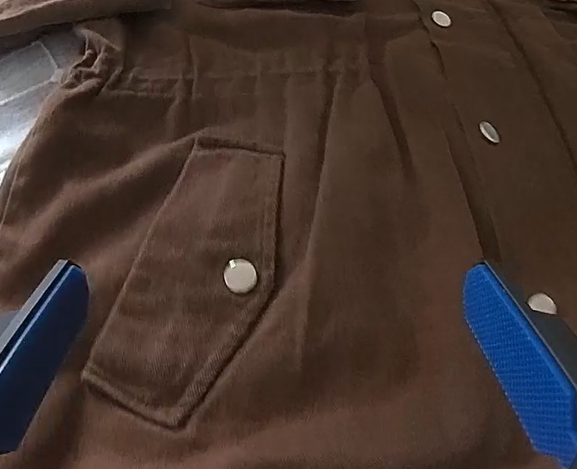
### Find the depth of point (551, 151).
Around 25.0 cm

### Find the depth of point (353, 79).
Around 27.8 cm

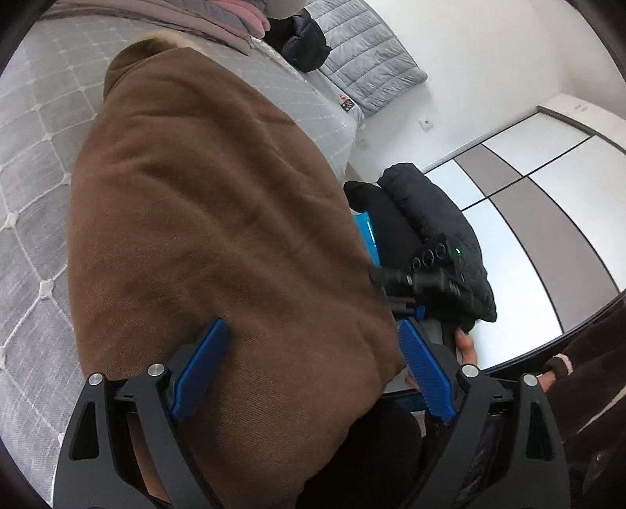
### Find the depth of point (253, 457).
Around 8.4 cm

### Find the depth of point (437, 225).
Around 43.2 cm

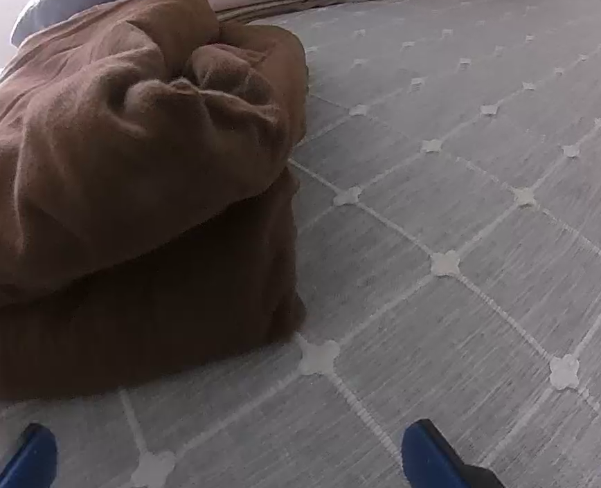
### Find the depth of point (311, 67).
Around 35.5 cm

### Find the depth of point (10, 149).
Around 10.9 cm

